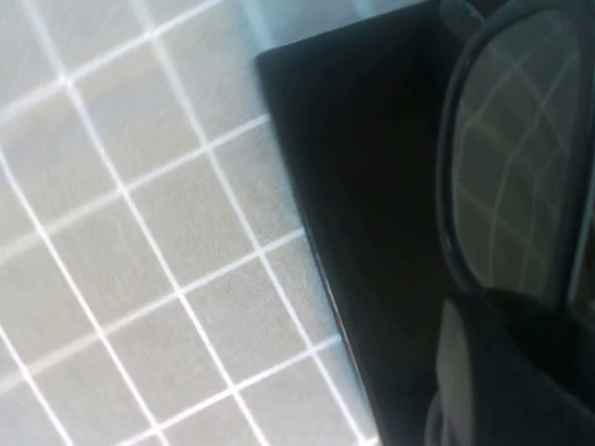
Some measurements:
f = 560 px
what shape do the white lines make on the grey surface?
they cross to make a grid of squares.
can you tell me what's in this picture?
a black flat-sided object sits on a grey surface with a white grid, with part of a dark looped gripper finger blurred on the right.
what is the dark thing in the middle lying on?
a grey surface with white grid lines
Is the surface at (197, 68) out past 10 cm from the camera?
Yes
Give me the range from the camera to the black case at (371, 186). Tell me briefly.
The black case at (371, 186) sits about 22.4 cm away.
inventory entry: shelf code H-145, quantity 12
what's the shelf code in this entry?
H-145
the surface at (416, 78) further from lens than the surface at (93, 430)
No
